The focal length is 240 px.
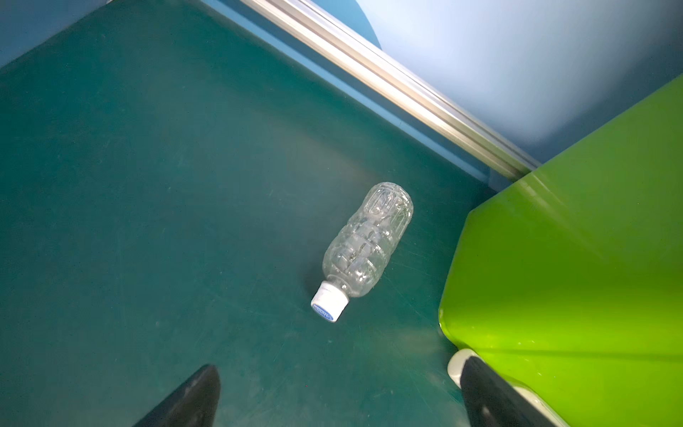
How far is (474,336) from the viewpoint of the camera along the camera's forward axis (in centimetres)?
25.3

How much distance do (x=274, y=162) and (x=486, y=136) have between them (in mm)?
290

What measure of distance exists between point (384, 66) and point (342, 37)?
2.38 inches

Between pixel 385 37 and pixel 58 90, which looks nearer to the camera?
pixel 58 90

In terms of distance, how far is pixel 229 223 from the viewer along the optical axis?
248mm

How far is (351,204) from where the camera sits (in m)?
0.313

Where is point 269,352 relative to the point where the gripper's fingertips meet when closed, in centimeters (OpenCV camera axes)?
(-6.3, 6.1, 12.9)

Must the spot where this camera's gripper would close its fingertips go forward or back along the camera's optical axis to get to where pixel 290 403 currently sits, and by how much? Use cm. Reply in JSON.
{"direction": "forward", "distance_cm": 12.2}

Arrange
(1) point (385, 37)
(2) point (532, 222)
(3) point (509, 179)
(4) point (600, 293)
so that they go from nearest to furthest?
(4) point (600, 293), (2) point (532, 222), (1) point (385, 37), (3) point (509, 179)

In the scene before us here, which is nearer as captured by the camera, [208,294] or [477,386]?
[477,386]

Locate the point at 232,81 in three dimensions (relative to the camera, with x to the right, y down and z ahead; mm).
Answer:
(-137, -173, 309)

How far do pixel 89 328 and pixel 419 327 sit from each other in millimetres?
312

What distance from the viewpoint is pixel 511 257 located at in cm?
25.2

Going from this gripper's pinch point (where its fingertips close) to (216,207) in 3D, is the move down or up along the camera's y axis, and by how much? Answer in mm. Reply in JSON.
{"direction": "up", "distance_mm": 67}

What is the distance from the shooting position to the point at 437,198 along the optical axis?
0.375 meters

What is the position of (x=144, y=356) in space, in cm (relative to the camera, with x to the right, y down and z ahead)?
(-15.5, 9.9, 19.1)

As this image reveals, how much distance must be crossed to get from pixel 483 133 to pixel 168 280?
1.338 feet

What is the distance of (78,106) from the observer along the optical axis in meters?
0.234

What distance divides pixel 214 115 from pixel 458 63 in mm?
316

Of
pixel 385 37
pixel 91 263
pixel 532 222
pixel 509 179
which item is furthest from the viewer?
pixel 509 179

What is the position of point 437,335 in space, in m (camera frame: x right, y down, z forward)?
(0.122, 0.127, 0.294)

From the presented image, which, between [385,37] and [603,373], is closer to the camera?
[603,373]

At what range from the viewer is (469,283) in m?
0.286

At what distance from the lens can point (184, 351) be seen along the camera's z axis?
0.201 metres

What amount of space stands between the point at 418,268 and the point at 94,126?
0.384 m

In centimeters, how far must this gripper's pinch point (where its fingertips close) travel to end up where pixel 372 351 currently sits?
18.6

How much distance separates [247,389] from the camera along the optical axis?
8.17 inches
